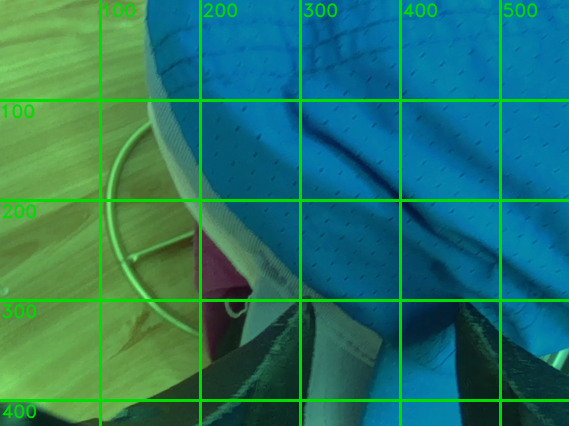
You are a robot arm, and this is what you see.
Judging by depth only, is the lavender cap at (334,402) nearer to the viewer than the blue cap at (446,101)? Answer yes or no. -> no
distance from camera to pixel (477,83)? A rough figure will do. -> 0.11 m.
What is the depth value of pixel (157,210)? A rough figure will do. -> Depth: 0.31 m.
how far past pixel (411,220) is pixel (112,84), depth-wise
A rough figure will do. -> About 0.20 m.
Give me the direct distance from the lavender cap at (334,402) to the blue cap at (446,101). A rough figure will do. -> Close to 0.10 m.
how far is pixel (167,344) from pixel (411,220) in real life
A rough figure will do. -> Best guess: 0.20 m.
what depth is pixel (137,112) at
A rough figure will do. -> 0.32 m or so.
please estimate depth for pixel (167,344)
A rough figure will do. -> Somewhere near 0.29 m.
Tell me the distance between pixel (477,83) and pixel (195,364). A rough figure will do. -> Estimated: 0.23 m.
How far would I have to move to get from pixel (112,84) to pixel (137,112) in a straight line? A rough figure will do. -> Around 0.02 m, point to point.
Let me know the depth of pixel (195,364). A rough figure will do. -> Around 0.29 m.
